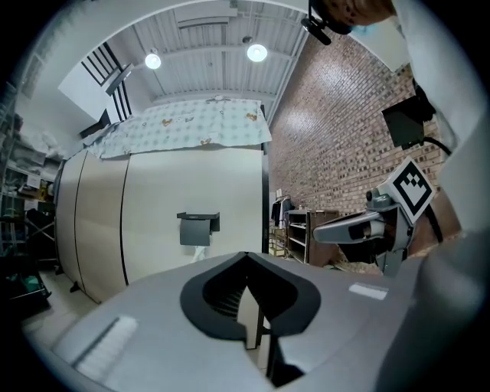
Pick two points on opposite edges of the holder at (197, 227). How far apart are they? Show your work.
Real size ≈ 13.0 cm
Edge pixels: (198, 214), (198, 246)
Size in pixels = 246 − 214 = 32 px
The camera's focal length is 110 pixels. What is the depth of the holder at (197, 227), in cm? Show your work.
Depth = focal length × real size / size in pixels = 110 × 13.0 / 32 = 44.7 cm
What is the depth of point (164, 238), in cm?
53.1
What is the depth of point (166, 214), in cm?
55.1
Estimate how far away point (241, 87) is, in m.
3.93
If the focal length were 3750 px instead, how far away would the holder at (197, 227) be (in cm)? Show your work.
Depth = focal length × real size / size in pixels = 3750 × 13.0 / 32 = 1523.4 cm
